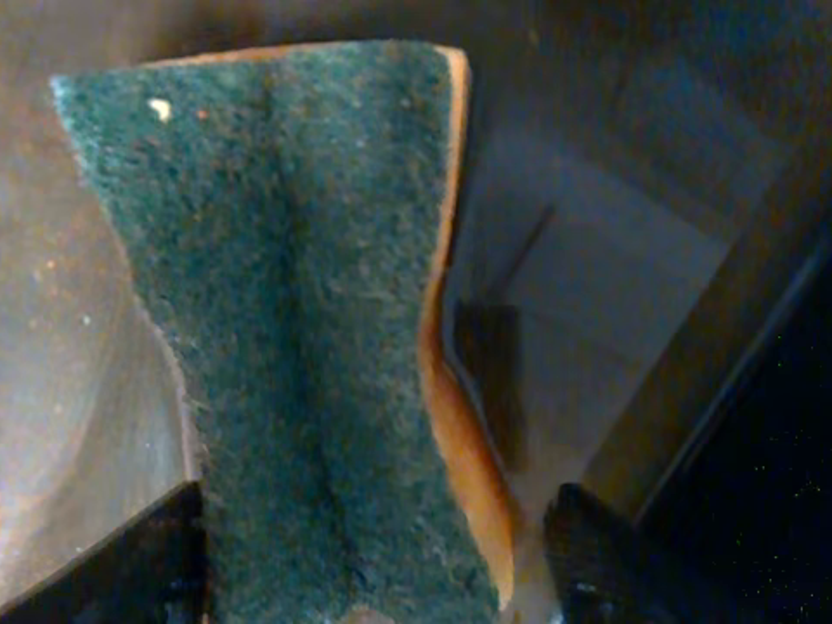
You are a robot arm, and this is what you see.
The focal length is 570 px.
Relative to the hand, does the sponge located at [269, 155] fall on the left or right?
Left.

